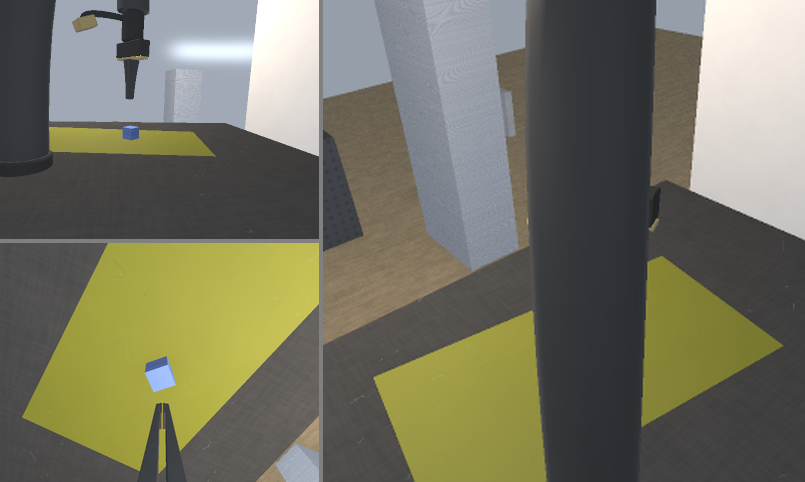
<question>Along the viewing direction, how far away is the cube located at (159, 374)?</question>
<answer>247 mm</answer>
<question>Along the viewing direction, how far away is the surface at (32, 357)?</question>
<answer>270 mm</answer>
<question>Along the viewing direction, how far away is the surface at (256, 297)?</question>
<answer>241 mm</answer>
